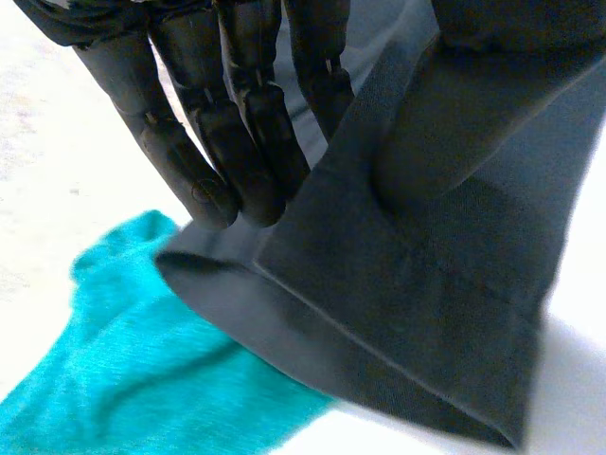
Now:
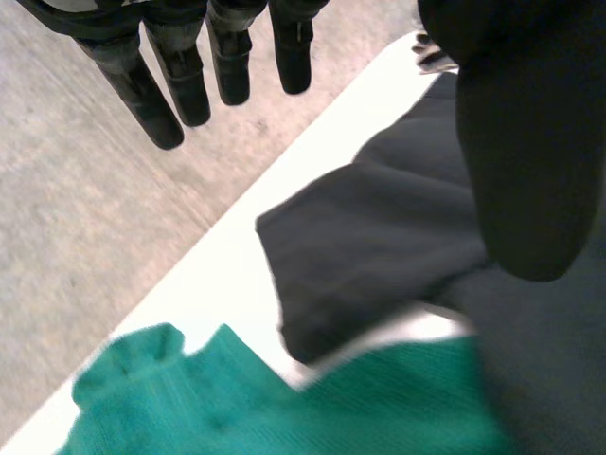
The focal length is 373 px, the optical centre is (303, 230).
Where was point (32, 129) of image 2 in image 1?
out of view
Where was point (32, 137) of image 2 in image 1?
out of view
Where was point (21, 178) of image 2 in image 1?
out of view
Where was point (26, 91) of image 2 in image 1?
out of view
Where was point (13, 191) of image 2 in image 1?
out of view
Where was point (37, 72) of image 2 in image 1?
out of view
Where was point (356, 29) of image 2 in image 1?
out of view
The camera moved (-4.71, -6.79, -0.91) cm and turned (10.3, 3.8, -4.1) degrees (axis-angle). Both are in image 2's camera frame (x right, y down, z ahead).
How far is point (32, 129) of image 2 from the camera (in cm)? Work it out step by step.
Match in image 1: out of view, so can't triangulate
Depth by eye ≈ 51.8 cm
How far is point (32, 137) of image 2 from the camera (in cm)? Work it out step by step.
Match in image 1: out of view, so can't triangulate
Depth by eye ≈ 51.9 cm
